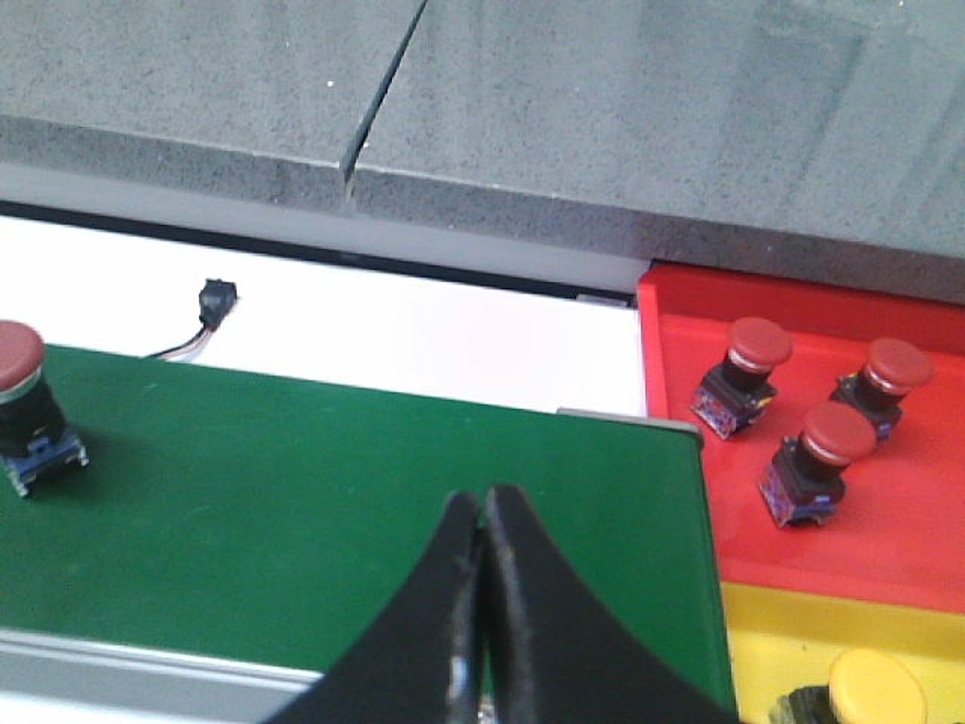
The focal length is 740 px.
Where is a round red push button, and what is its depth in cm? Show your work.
Location: (762, 346)
Edge pixels: (730, 336), (791, 351)
Size in the image = √((791 − 730)² + (351 − 336)²) = 63 px
Real size ≈ 3.5 cm
Depth = focal length × real size / size in the image = 740 × 3.5 / 63 = 41.1 cm
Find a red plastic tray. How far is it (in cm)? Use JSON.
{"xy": [890, 546], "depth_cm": 43.3}
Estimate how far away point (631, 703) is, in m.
0.06
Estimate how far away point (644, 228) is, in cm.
50.3
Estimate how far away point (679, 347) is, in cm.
53.7
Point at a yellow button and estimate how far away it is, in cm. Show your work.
Location: (872, 690)
Edge pixels: (830, 686), (919, 686)
Size in the image = 919 − 830 = 89 px
Real size ≈ 3.6 cm
Depth = focal length × real size / size in the image = 740 × 3.6 / 89 = 29.9 cm
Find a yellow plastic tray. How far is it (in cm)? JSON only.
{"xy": [789, 634], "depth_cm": 38.7}
